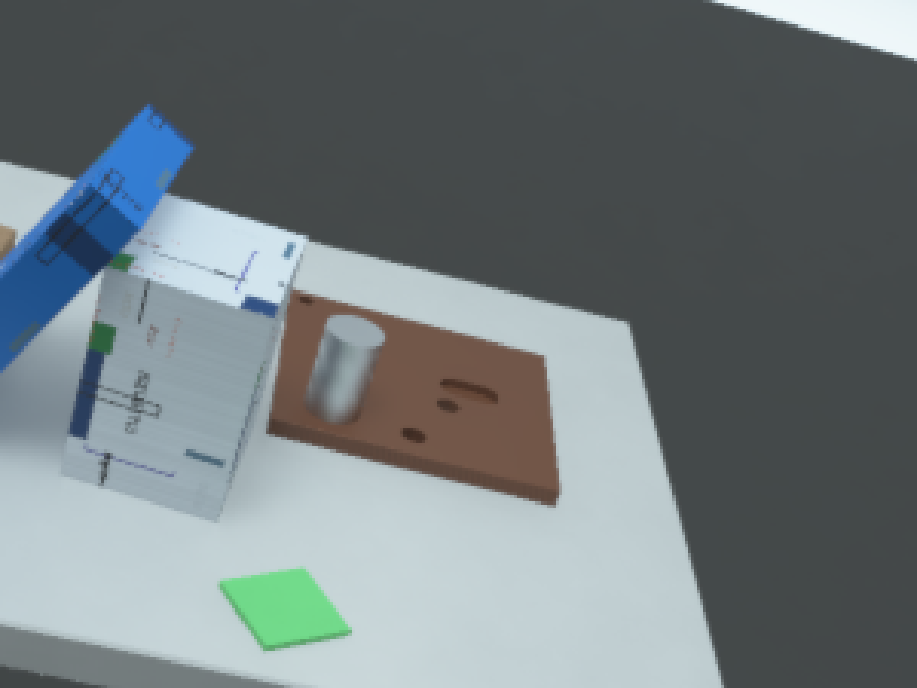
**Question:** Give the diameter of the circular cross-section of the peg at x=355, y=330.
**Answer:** 3.8 cm

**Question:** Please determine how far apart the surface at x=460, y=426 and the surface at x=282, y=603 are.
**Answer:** 23.8 cm

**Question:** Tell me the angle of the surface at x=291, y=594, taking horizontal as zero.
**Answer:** 0°

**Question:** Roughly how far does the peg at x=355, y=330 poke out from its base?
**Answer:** 5.8 cm

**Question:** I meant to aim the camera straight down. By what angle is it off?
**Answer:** 63°

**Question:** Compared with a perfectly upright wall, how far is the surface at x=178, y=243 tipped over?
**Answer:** 90°

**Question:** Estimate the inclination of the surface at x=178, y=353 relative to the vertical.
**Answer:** 0°

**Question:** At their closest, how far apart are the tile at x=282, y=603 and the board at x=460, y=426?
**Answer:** 13.2 cm

